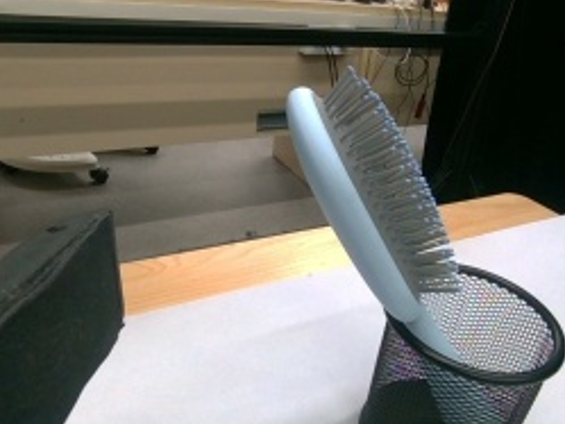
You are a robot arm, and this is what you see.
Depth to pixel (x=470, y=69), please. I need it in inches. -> It's 54.0 inches away.
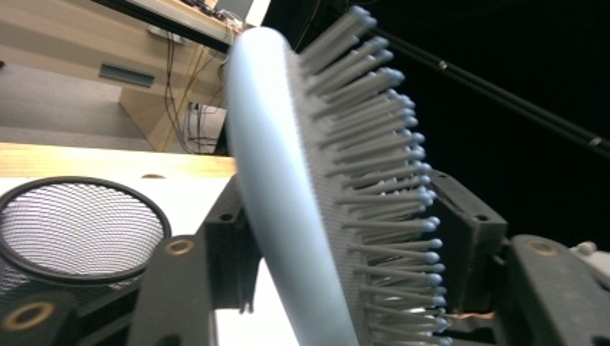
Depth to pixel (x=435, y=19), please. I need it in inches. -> It's 44.9 inches away.
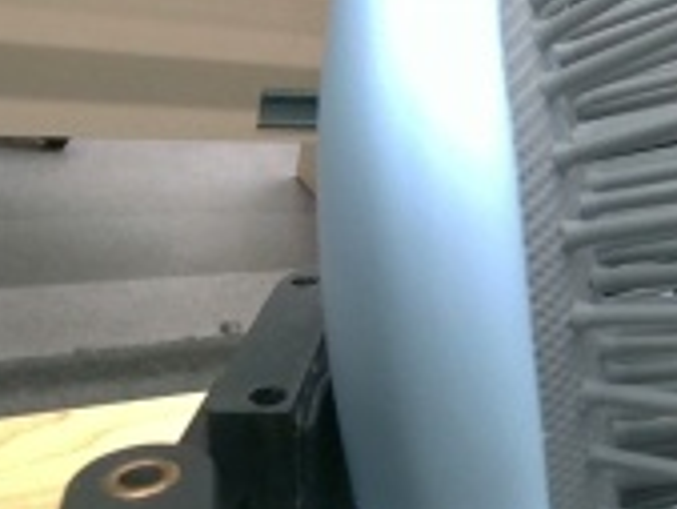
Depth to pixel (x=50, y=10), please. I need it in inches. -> It's 47.7 inches away.
